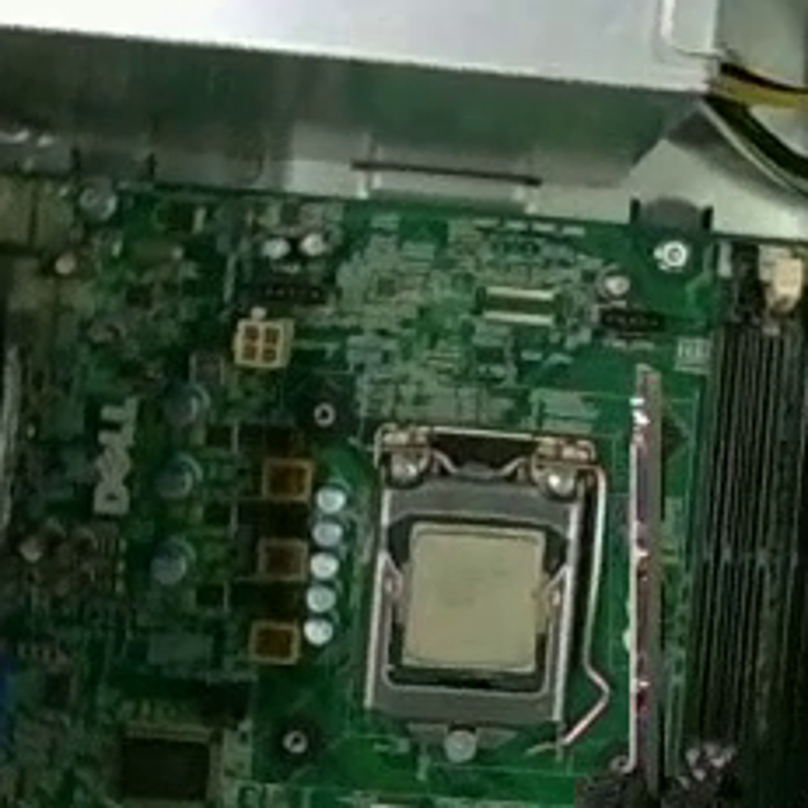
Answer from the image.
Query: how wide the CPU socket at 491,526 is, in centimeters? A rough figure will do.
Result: 5 centimeters
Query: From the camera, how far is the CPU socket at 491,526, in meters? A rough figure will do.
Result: 0.31 meters
